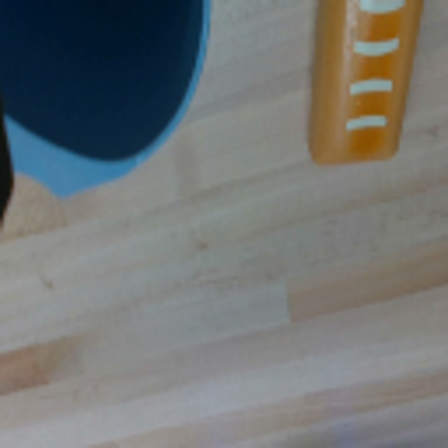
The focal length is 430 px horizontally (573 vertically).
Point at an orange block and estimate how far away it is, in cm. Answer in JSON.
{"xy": [362, 71], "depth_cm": 21.2}
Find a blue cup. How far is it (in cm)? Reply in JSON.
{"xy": [96, 78], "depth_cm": 15.5}
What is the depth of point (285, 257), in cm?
30.1
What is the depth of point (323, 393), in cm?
37.8
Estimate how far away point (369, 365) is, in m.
0.36
